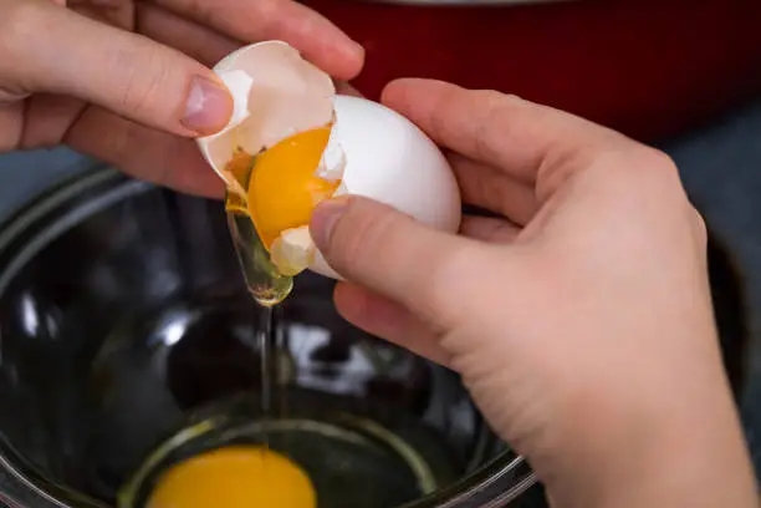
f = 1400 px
The yellow yolk at pixel column 287, row 184 lies at roughly 33.2 cm from the camera.
As for the broken eggshell at pixel column 350, row 148 and the spot at column 203, row 339, the farther away is the spot at column 203, row 339.
In this image, the depth of the spot at column 23, row 269 is roughly 38.6 cm.
The spot at column 591, row 284 lies at roughly 29.0 cm from the camera.
